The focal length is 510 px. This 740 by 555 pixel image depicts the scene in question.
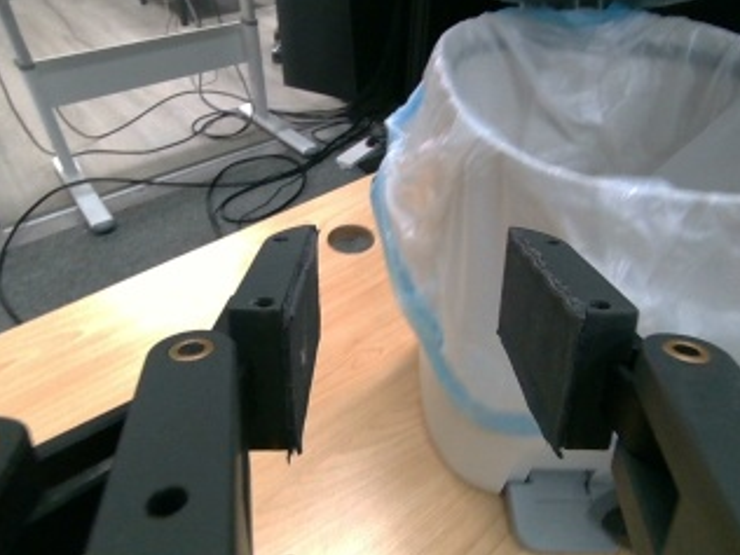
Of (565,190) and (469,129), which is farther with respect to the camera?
(469,129)

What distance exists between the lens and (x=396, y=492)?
0.331 m

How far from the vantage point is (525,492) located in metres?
0.316

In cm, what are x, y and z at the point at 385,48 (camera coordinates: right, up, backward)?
(5.6, 83.6, -184.4)

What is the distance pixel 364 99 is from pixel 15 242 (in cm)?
127.0

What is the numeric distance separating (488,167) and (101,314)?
39.0cm

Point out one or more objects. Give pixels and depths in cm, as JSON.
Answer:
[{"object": "bin", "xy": [642, 207], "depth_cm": 15.8}]

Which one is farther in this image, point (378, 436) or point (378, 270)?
point (378, 270)

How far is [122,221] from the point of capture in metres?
1.607

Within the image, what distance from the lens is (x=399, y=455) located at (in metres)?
0.351

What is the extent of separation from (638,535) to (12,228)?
187.6 centimetres

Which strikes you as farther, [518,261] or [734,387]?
[518,261]

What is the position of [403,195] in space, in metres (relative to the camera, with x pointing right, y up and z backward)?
(0.018, 0.044, -0.273)

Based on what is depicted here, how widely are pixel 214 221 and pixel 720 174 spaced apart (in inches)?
59.47

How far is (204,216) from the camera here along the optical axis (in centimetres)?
162.8

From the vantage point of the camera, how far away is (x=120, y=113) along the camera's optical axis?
216.0cm

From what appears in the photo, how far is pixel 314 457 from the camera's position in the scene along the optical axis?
34.9 cm

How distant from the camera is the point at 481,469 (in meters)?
0.315
